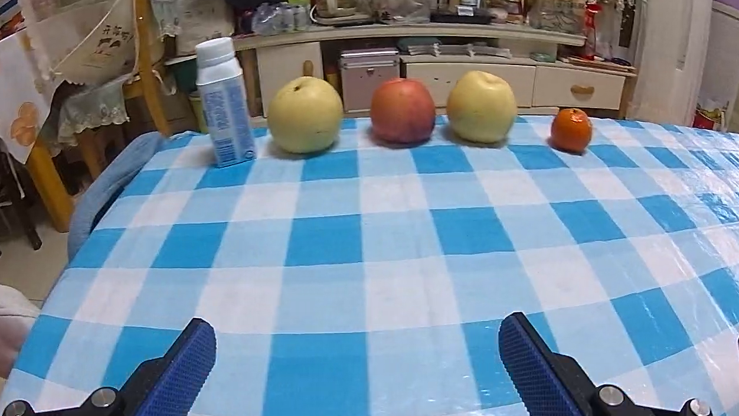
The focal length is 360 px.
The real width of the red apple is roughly 70 mm.
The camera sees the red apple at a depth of 356 mm.
